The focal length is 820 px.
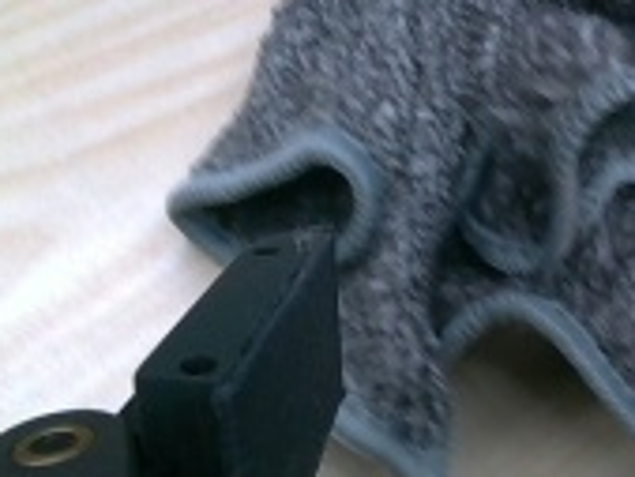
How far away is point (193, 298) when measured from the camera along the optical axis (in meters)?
0.156

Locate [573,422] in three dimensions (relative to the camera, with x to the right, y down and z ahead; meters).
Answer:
(0.045, 0.033, 0.138)

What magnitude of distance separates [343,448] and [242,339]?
7.2cm

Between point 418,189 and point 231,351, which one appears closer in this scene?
point 231,351

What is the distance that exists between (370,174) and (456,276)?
0.104 feet

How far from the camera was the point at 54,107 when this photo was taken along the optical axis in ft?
0.593

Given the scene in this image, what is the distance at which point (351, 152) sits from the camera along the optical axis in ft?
0.404

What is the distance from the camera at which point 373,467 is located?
138 millimetres

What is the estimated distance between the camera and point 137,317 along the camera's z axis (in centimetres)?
15.6

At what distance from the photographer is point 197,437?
7.0 cm

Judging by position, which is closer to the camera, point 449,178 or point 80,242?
point 449,178

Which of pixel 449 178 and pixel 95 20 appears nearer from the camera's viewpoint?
pixel 449 178

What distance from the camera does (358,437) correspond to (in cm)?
10.9

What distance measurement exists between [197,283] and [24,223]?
3.5 centimetres

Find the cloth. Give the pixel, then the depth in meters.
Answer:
(595, 92), 0.129 meters

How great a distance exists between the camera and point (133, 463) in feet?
0.227

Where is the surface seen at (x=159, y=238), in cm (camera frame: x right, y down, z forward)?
(-2.8, 0.0, 16.4)

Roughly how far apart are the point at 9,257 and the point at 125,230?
2.0cm
